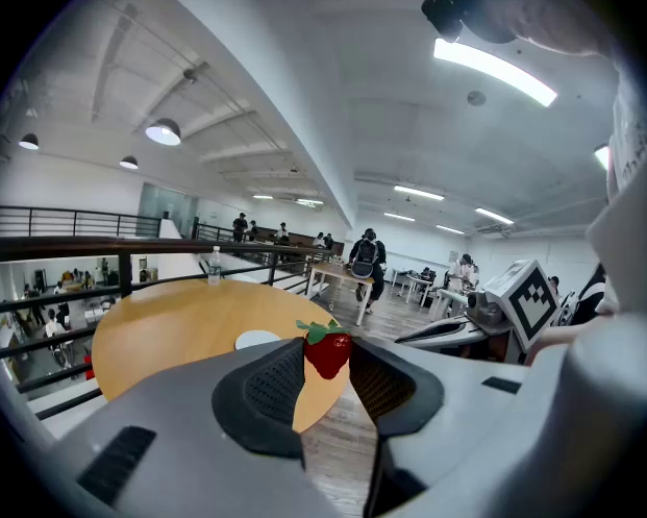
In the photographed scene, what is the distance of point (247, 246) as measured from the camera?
4.062 ft

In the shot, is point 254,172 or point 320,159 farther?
point 254,172

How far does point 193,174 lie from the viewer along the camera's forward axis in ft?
13.666

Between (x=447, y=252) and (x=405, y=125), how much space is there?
5.126m

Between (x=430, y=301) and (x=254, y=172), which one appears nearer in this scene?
(x=430, y=301)

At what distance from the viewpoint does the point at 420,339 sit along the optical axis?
0.156 m

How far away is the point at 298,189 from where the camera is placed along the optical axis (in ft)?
18.302

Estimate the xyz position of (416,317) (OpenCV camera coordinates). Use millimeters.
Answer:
(2127, 1342, 3170)

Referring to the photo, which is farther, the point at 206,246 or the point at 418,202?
the point at 418,202

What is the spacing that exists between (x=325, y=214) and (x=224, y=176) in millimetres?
4434

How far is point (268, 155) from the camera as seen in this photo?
13.727 ft

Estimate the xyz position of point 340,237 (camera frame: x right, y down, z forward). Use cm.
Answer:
(60.6, -80.0, 566.7)

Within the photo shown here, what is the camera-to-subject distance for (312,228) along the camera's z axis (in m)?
5.797

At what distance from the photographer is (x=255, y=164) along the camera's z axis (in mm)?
4814

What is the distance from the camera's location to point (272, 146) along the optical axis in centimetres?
358.0

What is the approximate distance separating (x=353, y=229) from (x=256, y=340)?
18.866 feet

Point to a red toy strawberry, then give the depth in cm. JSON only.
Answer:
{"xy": [328, 351], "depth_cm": 9.5}

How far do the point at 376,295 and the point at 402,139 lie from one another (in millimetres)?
3243
